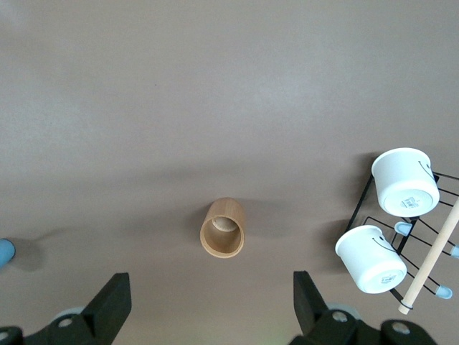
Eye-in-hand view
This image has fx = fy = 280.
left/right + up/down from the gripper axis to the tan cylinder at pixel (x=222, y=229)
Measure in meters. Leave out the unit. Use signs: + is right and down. -0.004, 0.113
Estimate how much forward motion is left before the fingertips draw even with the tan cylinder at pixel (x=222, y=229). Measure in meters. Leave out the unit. 0.432
